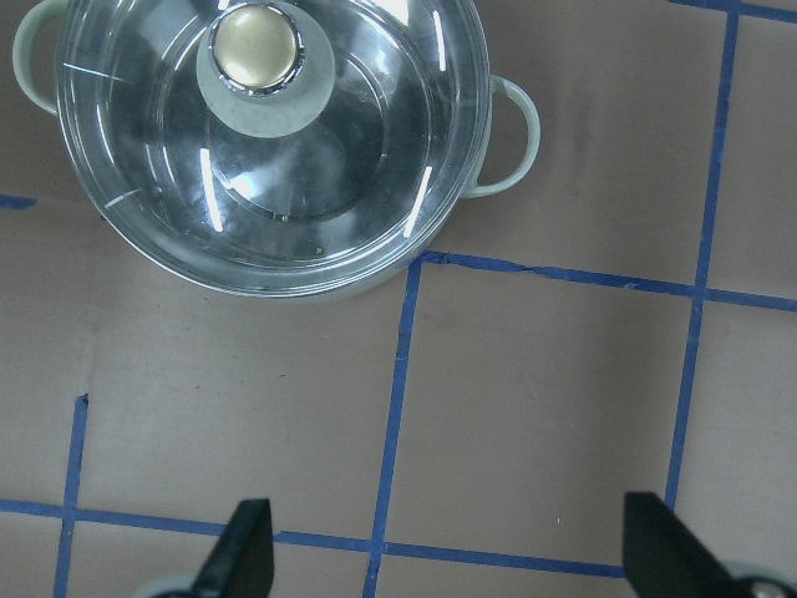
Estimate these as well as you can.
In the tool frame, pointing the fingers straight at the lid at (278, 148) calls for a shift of 0.10 metres to the left and 0.14 metres up.
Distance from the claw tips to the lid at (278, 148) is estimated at 0.31 metres.
